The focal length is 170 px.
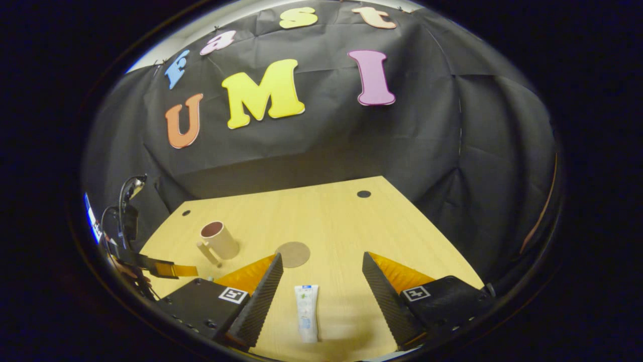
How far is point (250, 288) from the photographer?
0.274 feet

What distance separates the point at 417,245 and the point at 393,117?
0.557m

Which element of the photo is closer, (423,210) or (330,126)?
(330,126)

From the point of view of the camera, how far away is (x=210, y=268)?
12.13 inches

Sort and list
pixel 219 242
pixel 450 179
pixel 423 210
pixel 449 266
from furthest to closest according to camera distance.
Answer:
pixel 423 210, pixel 450 179, pixel 219 242, pixel 449 266

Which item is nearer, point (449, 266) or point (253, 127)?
point (449, 266)

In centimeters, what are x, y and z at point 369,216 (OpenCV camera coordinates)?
(13.7, 6.0, 43.5)

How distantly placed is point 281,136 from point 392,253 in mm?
594

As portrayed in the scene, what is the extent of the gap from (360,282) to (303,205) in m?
0.358

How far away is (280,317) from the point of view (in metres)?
0.198

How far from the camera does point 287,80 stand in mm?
485

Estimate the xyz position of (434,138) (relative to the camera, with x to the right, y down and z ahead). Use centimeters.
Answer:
(53.5, -30.6, 58.7)

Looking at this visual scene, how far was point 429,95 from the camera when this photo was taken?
1.570ft

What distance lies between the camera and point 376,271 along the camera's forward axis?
0.110m

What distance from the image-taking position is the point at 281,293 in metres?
0.249

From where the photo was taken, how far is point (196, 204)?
0.717 m

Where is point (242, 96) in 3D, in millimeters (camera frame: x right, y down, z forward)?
(-320, -478, 519)

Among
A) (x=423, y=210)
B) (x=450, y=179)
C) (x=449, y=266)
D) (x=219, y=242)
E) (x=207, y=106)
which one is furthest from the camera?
(x=423, y=210)

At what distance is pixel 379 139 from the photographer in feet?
2.011

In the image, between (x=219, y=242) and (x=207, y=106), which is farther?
(x=207, y=106)

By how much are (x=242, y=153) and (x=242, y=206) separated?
0.856ft

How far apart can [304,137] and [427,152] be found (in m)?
0.560

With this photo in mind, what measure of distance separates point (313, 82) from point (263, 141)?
1.117ft
